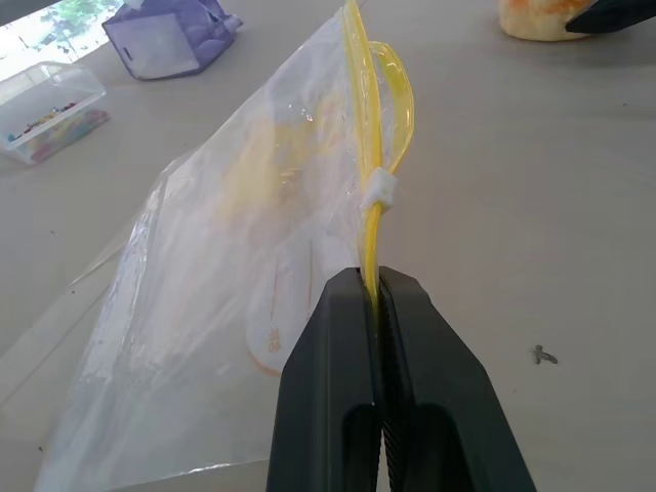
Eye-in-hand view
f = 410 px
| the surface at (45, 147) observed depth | 35.6 cm |
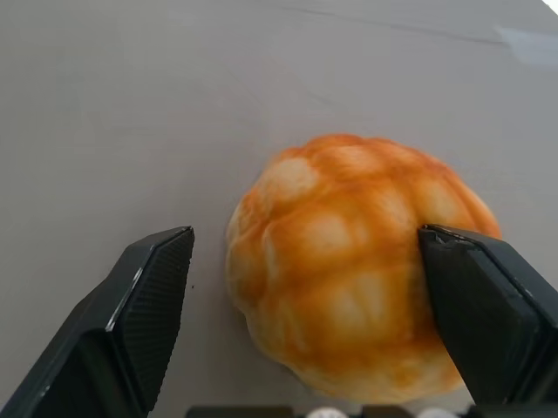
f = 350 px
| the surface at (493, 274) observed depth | 6.5 cm |
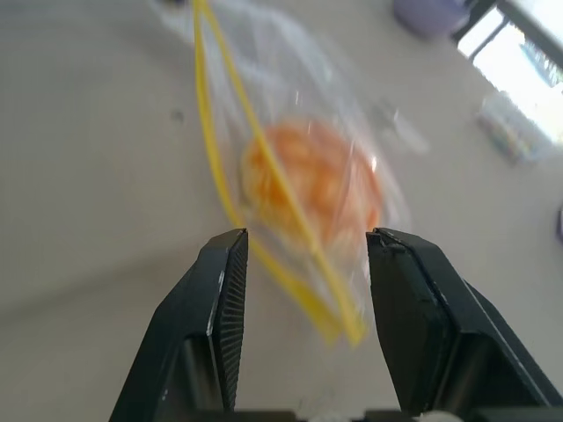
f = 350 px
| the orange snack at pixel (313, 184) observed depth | 17.4 cm |
